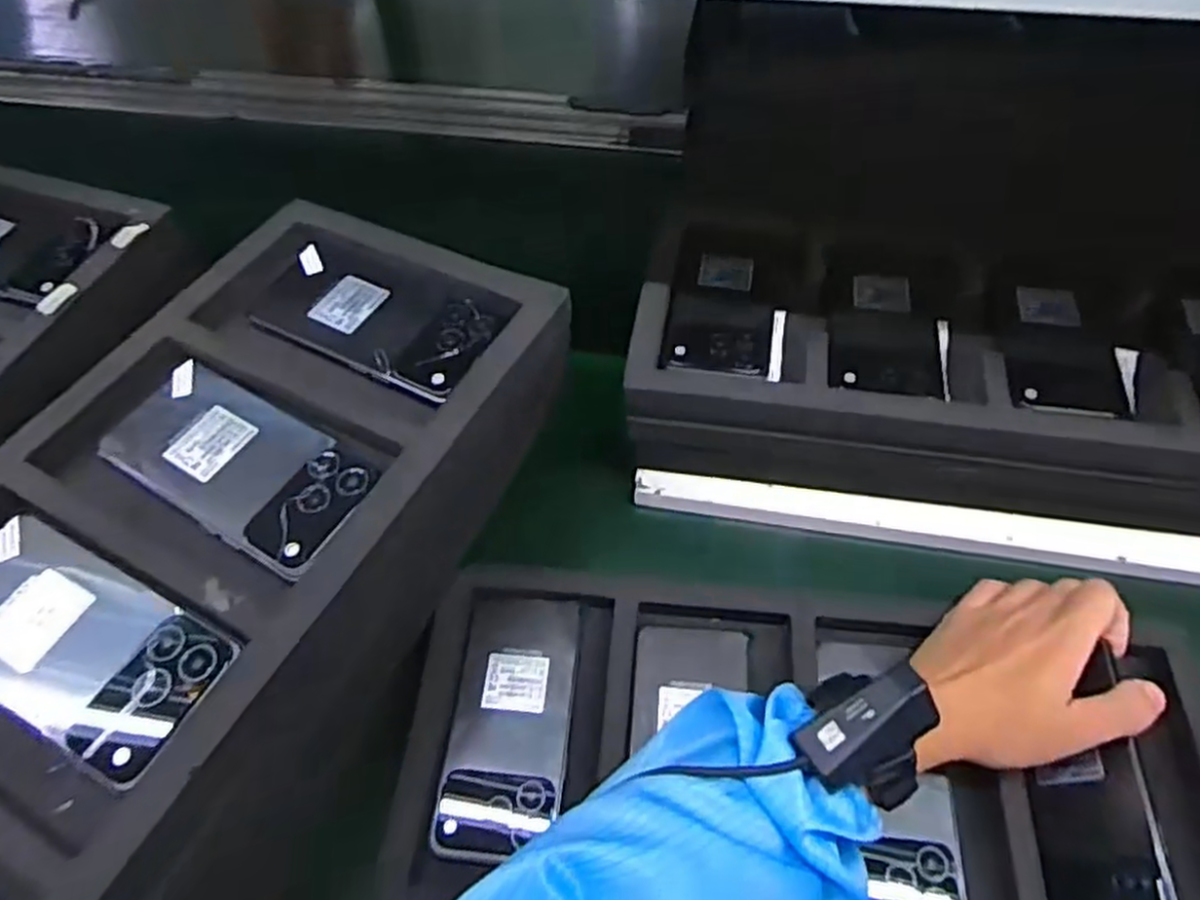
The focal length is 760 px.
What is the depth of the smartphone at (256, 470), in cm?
40.7
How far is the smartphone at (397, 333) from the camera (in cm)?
45.8
